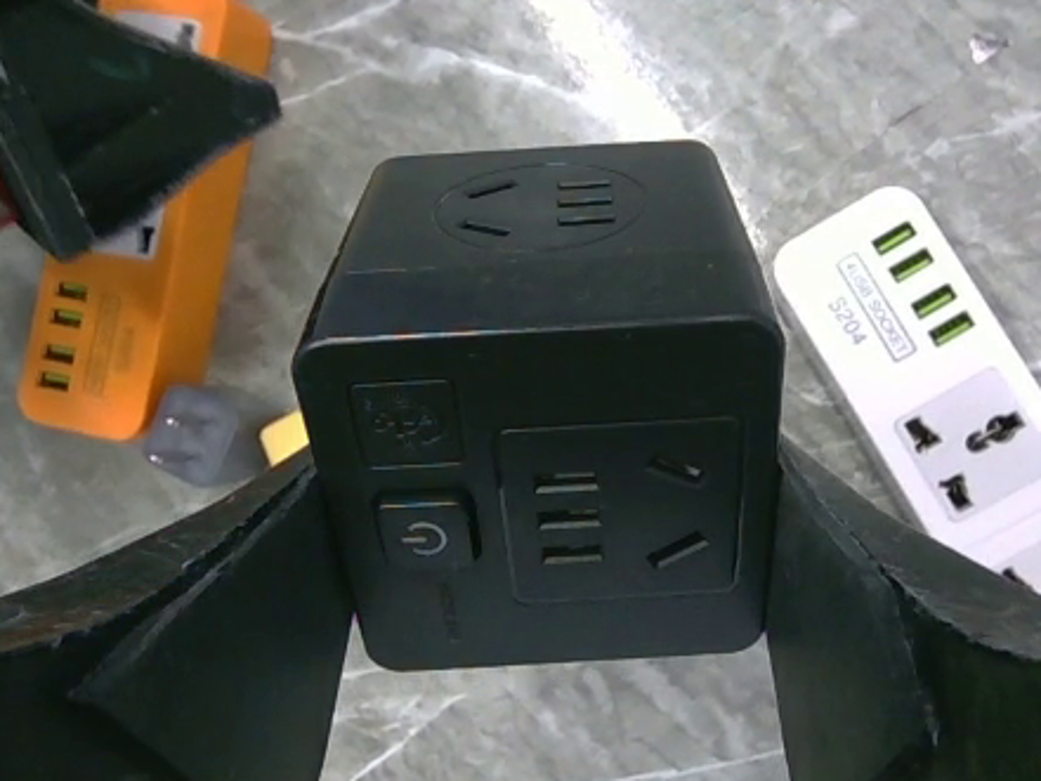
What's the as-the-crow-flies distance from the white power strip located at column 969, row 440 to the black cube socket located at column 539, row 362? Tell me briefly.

Looks like 197 mm.

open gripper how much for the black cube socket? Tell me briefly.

I'd put it at 57 mm.

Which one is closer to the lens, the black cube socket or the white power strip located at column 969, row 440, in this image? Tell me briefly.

The black cube socket, I think.

